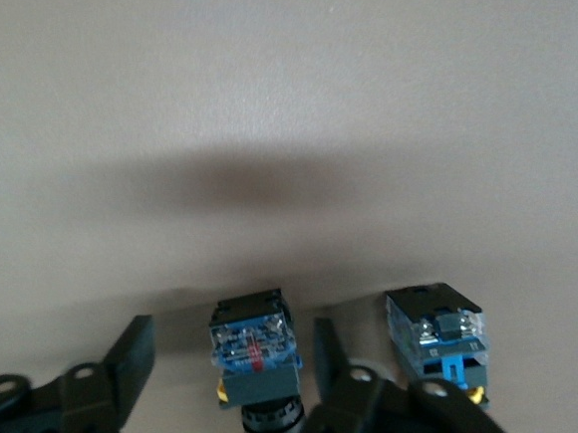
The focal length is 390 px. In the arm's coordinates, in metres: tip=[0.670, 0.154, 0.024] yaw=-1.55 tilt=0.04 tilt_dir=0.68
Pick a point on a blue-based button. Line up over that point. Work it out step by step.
Blue-based button: pixel (252, 346)
Going straight down, the gripper lands at: (236, 335)
Gap right in the picture ≈ 0.007 m
Gap up in the picture ≈ -0.004 m
Picture right, in the arm's axes = (cos(yaw), sin(yaw)) = (cos(-1.55), sin(-1.55)) = (0.021, -1.000)
Picture up, in the arm's axes = (-sin(yaw), cos(yaw)) = (1.000, 0.021)
Move = gap right × picture right + gap up × picture up = 0.007 × (0.021, -1.000) + (-0.004) × (1.000, 0.021) = (-0.004, -0.007) m
Target = tip + move = (0.670, 0.154) + (-0.004, -0.007) = (0.666, 0.147) m
Distance to move = √((-0.004)² + (-0.007)²) = 0.008 m
Already lined up (within 0.02 m)? 0.008 < 0.02, so yes
